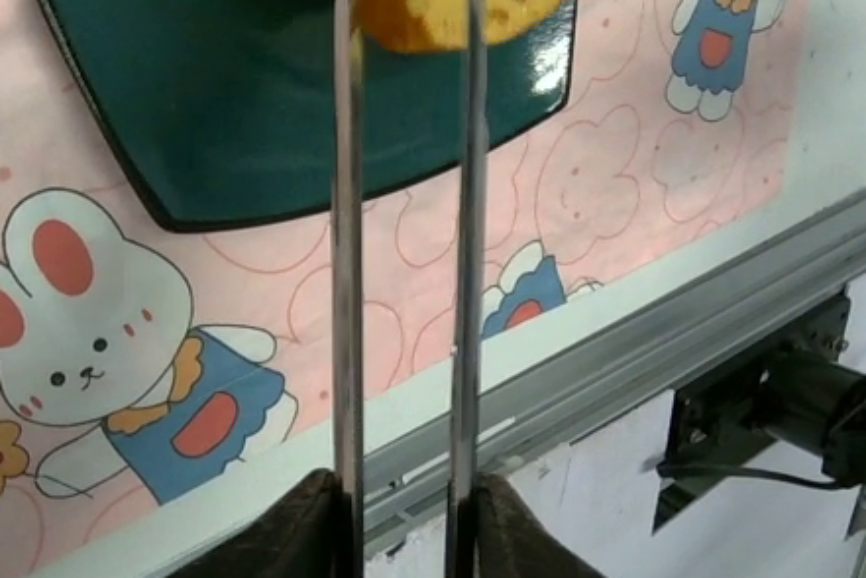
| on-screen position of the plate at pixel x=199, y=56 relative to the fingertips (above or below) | above |
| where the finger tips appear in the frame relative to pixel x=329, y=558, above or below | above |
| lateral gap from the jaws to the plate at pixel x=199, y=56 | 2.4 in left |
